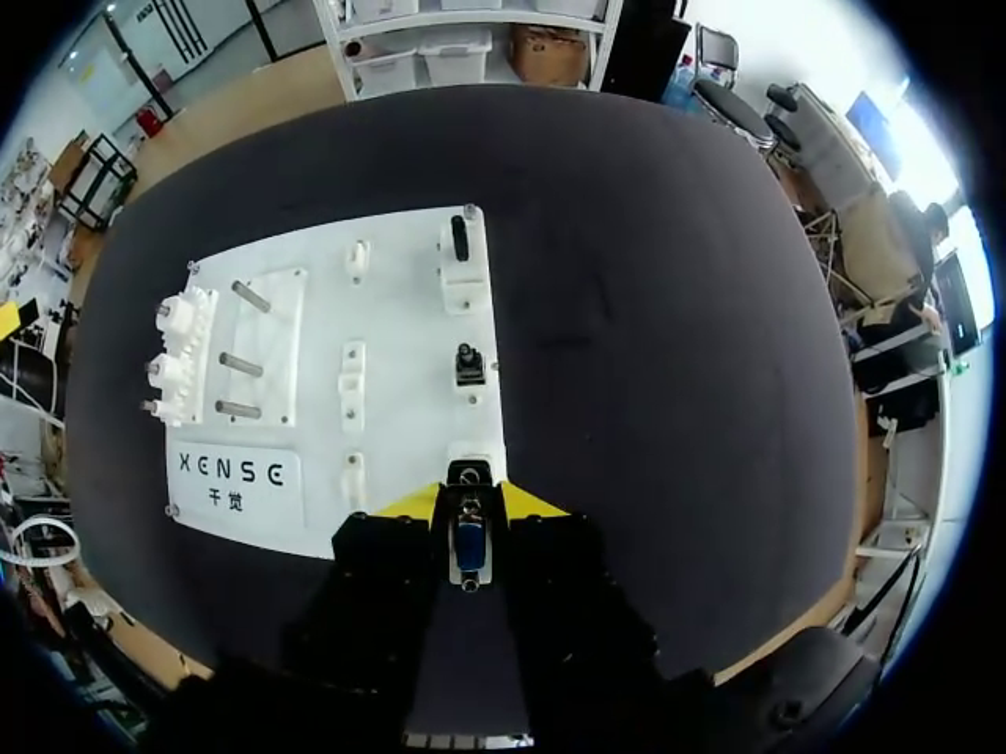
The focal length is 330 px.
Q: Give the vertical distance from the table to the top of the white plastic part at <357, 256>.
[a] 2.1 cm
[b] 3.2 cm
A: [a]
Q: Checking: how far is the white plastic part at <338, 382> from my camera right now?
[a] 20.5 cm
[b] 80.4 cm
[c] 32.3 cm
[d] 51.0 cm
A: [a]
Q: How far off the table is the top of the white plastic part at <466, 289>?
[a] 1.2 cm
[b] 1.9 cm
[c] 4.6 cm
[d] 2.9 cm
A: [d]
